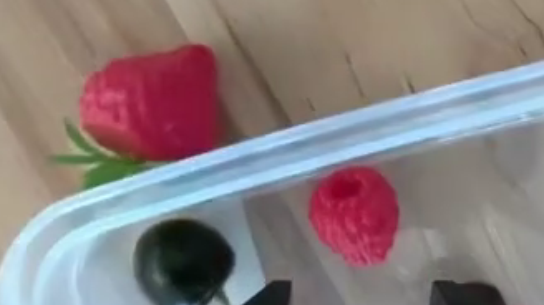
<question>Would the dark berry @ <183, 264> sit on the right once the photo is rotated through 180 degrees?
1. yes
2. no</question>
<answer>1</answer>
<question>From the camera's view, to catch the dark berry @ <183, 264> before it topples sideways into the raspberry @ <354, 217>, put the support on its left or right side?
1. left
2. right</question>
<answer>2</answer>
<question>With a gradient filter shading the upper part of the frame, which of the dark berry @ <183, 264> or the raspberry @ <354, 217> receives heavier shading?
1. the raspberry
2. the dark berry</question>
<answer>1</answer>
